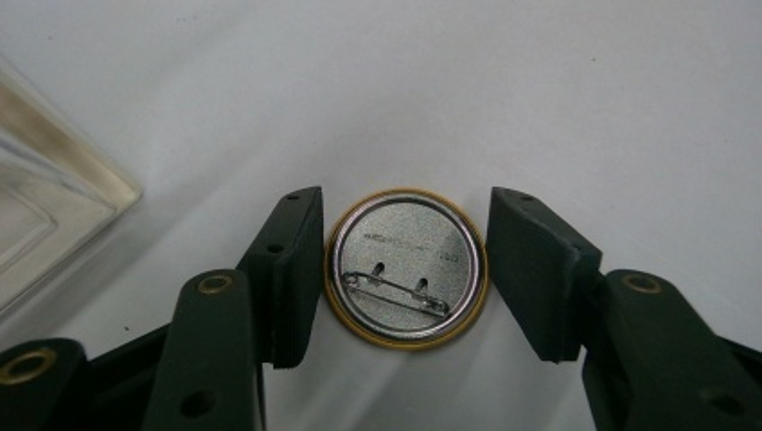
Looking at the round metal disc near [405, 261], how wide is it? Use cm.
4.2 centimeters
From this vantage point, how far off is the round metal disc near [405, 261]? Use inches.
4.2 inches
